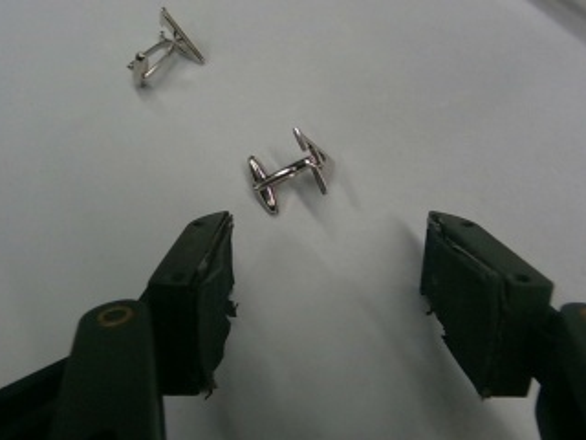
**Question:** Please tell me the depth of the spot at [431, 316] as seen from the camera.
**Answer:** 10.8 cm

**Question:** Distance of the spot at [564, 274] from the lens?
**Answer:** 10.8 cm

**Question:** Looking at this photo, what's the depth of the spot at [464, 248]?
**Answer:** 7.7 cm

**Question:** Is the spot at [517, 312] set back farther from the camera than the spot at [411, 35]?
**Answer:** no

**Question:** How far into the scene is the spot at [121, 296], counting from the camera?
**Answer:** 11.7 cm

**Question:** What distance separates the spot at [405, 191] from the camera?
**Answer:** 12.0 cm

